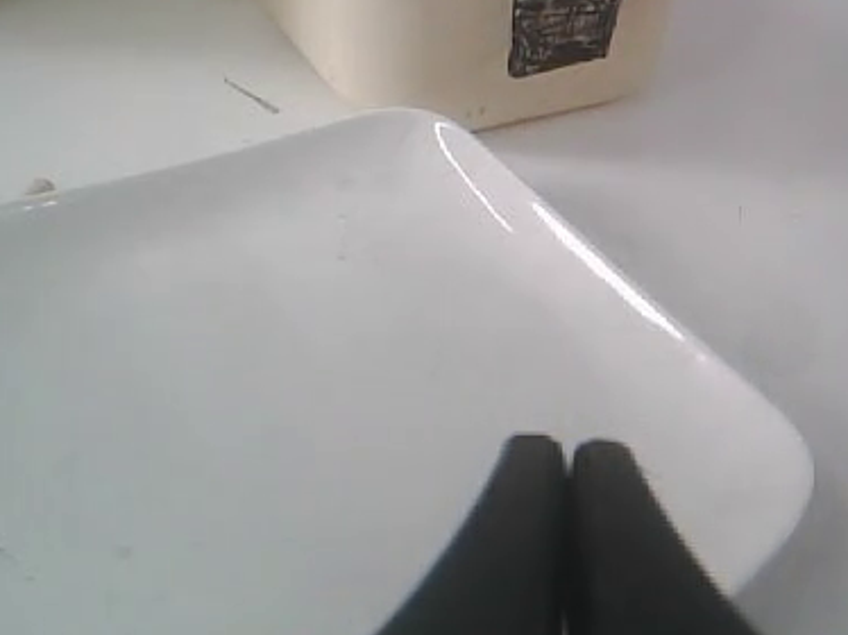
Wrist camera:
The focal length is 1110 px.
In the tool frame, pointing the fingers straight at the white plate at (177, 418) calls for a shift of 12 cm left and 10 cm down.
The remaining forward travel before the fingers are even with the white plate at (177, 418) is 19 cm.
